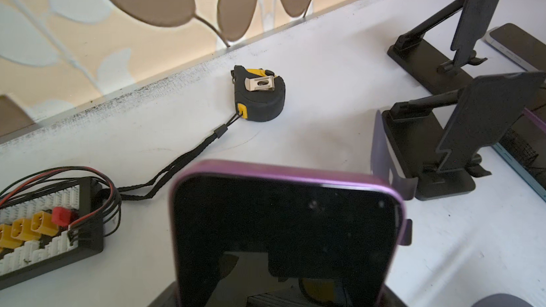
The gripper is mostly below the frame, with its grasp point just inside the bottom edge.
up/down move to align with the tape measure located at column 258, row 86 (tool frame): 5.1cm up.
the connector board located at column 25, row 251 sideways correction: 20.8cm to the left.
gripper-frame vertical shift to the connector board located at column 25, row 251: 5.2cm down.
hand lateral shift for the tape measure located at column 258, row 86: 2.1cm to the left.
